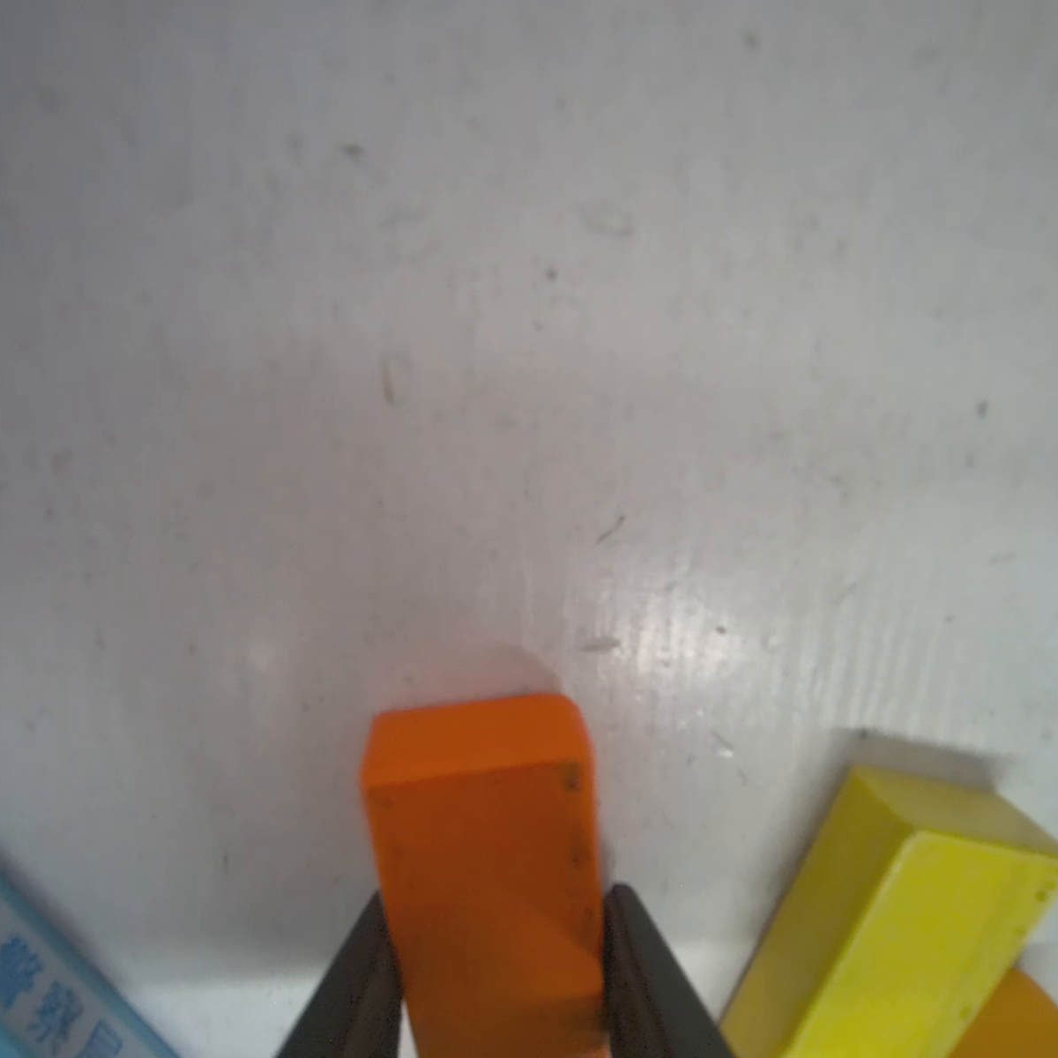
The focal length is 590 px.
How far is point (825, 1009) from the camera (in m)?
0.093
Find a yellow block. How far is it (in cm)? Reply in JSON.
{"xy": [932, 875], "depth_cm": 8.4}
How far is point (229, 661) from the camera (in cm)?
7.9
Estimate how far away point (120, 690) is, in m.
0.079
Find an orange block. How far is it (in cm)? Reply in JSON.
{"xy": [480, 773], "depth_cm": 7.1}
